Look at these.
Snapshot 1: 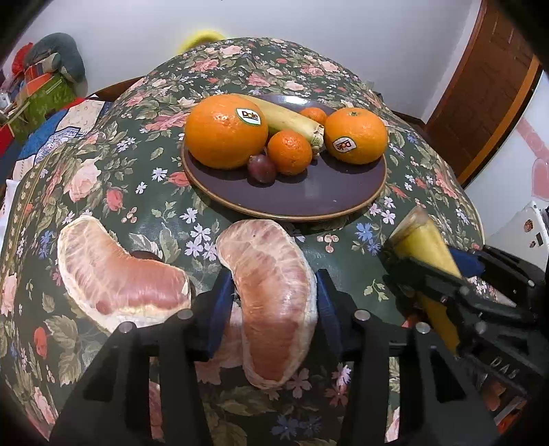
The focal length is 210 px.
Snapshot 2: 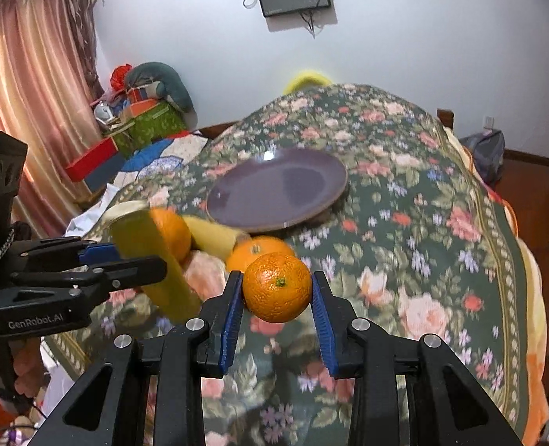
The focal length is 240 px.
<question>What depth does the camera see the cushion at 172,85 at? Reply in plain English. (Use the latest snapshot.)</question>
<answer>I'd say 140.9 cm.</answer>
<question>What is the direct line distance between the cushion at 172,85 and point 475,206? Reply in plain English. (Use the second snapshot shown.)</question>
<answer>It's about 180.5 cm.</answer>
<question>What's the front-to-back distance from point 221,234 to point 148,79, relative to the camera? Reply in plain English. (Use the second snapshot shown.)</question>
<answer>Just about 110.1 cm.</answer>
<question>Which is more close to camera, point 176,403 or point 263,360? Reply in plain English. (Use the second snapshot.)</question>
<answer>Point 176,403 is the nearer one.</answer>
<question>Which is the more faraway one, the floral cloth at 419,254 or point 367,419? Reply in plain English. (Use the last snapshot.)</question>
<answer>The floral cloth at 419,254 is further.</answer>
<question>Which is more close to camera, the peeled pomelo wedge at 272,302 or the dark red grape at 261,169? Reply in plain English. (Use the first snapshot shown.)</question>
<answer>The peeled pomelo wedge, it seems.</answer>
